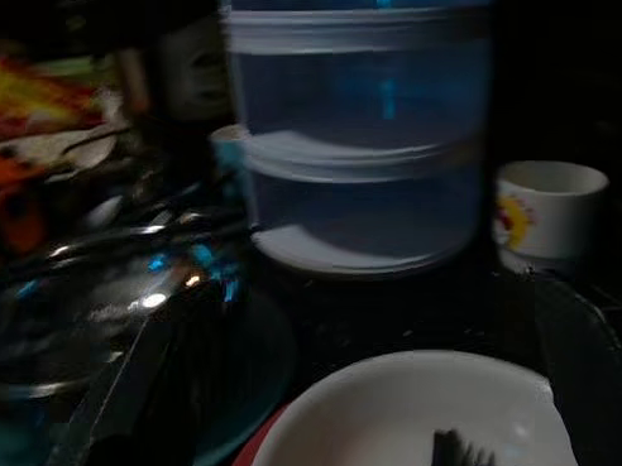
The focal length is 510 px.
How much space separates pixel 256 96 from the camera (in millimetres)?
477

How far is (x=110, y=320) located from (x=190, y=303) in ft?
0.977

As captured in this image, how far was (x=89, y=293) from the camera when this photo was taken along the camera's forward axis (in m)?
0.368

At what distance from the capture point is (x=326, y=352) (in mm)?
378

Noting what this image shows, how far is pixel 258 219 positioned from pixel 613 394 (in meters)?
0.440

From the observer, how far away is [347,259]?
47.2cm

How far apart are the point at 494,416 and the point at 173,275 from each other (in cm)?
23.1

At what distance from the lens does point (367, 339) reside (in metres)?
0.391

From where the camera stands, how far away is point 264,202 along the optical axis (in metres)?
0.498

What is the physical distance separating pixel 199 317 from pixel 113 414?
0.019 m

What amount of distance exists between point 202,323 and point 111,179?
0.653 metres

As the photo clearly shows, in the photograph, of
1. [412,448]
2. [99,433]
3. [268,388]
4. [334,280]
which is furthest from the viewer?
[334,280]

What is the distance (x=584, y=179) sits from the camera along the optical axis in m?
0.444

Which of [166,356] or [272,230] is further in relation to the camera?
[272,230]

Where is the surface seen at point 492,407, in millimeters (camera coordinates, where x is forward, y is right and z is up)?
(259, 93, -89)

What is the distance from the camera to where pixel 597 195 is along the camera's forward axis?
39.8 centimetres

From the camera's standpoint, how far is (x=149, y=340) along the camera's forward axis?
80mm

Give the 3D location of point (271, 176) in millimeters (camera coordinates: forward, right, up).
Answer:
(483, -37, 54)

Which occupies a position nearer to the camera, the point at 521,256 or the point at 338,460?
the point at 338,460

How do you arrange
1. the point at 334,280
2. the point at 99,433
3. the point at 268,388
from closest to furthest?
the point at 99,433, the point at 268,388, the point at 334,280

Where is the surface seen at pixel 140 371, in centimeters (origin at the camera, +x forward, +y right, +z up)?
(7.5, -2.4, -2.0)

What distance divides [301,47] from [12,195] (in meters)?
0.347

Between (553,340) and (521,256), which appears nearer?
(553,340)
